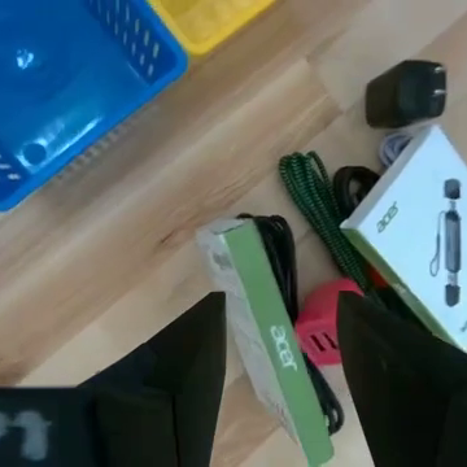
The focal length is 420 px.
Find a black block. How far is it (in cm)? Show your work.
Location: (406, 95)
Endpoints: (365, 94), (446, 94)
Size in the image = 446 - 365 = 81 px
True size ≈ 4.9 cm
Depth = focal length * true size / size in the image = 420 * 4.9 / 81 = 25.4 cm
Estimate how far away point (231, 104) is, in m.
0.261
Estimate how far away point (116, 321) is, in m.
0.255
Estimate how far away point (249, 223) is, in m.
0.180
